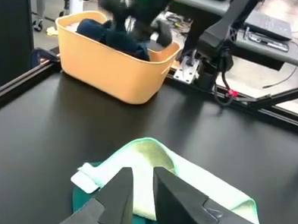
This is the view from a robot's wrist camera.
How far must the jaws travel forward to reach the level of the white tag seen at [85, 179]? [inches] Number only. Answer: 8.1
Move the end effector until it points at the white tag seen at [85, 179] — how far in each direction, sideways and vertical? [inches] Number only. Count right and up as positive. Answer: -2.4, -4.8
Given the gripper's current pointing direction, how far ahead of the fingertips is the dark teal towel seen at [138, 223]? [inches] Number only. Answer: 5.2
